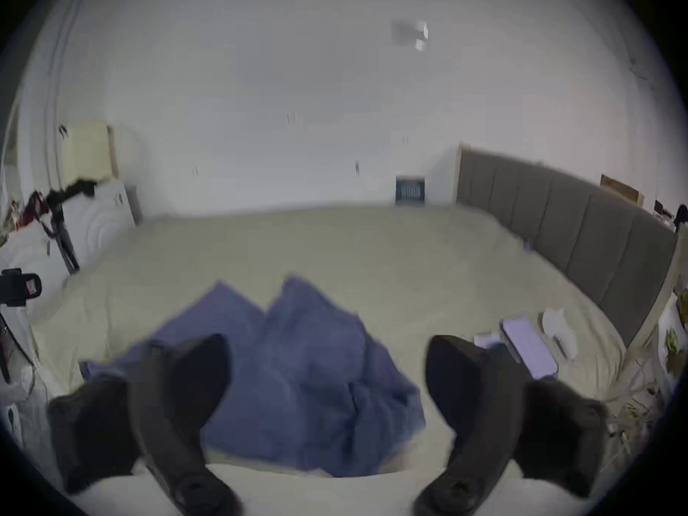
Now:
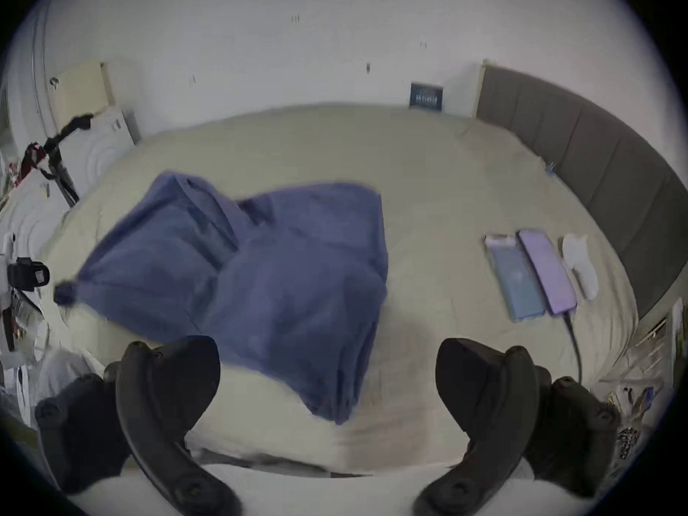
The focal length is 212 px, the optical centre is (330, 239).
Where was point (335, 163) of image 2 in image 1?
[339, 283]
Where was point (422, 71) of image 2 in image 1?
[405, 164]
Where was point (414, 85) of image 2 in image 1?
[398, 178]
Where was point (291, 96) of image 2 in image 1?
[286, 194]
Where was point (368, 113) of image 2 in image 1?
[360, 216]
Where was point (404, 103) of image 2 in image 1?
[391, 198]
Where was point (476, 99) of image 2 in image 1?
[455, 182]
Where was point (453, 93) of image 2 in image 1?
[434, 180]
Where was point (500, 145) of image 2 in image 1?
[481, 233]
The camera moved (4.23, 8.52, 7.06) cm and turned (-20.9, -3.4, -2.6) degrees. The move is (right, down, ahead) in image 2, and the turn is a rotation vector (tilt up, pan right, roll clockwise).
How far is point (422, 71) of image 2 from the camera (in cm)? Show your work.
In image 1: (405, 164)
Lens distortion: too large to triangulate
Depth by eye ≈ 78.2 cm
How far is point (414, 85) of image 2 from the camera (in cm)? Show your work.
In image 1: (398, 178)
Lens distortion: too large to triangulate
Depth by eye ≈ 84.2 cm
